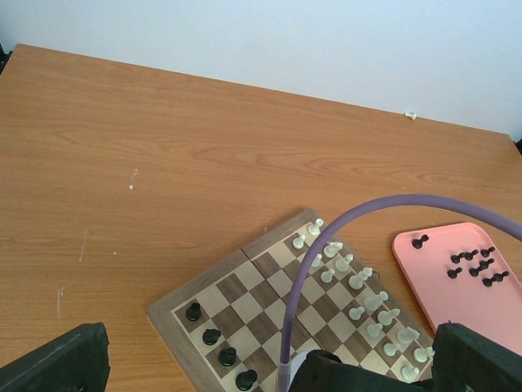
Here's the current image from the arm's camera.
sideways offset of the board seen at (242, 293) from fingertips ... 3 centimeters left.
forward reach from the fingertips to the board seen at (242, 293) ... 29 centimeters.
